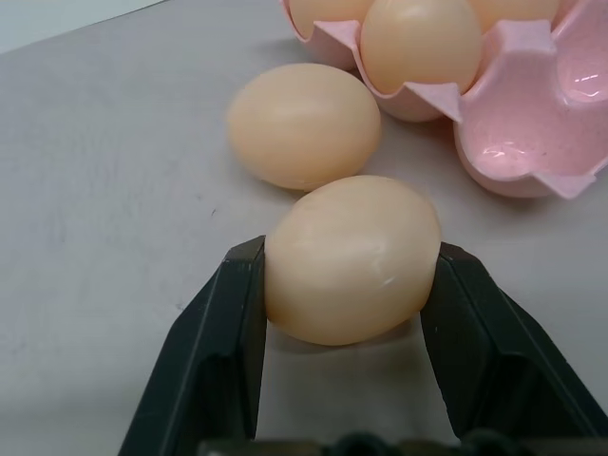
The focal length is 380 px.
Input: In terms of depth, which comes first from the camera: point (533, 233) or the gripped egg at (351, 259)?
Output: Of point (533, 233) and the gripped egg at (351, 259), the shallower in depth is the gripped egg at (351, 259).
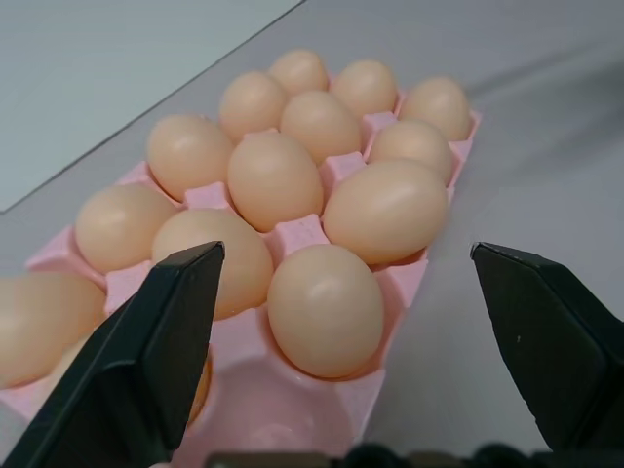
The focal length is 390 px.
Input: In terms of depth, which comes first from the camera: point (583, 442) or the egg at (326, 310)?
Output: Of point (583, 442) and the egg at (326, 310), the shallower in depth is point (583, 442).
